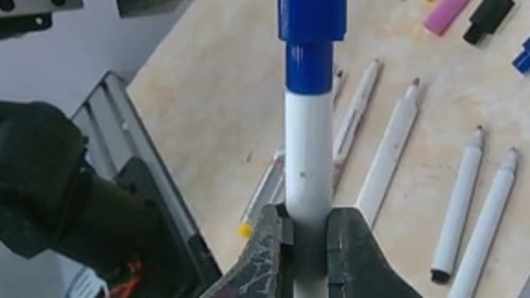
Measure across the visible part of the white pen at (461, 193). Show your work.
Real span ≈ 8.4 cm
Edges: (438, 281), (480, 126)
Span in the image = √((480 - 438)² + (281 - 126)²) = 161 px
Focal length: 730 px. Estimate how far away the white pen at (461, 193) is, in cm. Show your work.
Depth = focal length × real span / span in the image = 730 × 8.4 / 161 = 38.1 cm
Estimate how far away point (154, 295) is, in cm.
49.5
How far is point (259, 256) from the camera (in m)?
0.11
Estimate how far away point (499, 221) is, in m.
0.34
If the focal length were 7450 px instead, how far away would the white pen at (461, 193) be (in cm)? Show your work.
Depth = focal length × real span / span in the image = 7450 × 8.4 / 161 = 388.7 cm
